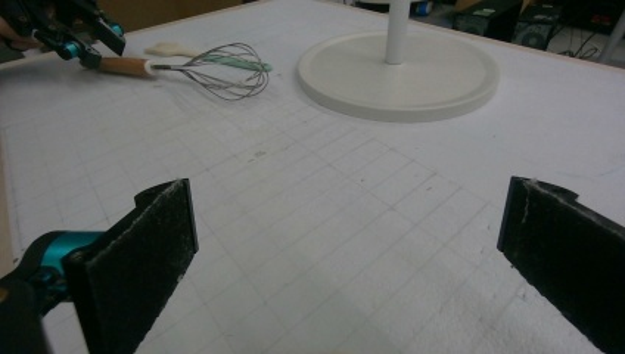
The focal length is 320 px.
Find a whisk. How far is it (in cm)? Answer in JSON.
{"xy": [242, 83], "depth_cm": 35.0}
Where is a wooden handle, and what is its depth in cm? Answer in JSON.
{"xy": [133, 67], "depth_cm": 36.7}
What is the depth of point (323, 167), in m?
0.24
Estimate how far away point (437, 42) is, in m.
0.38
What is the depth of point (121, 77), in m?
0.38
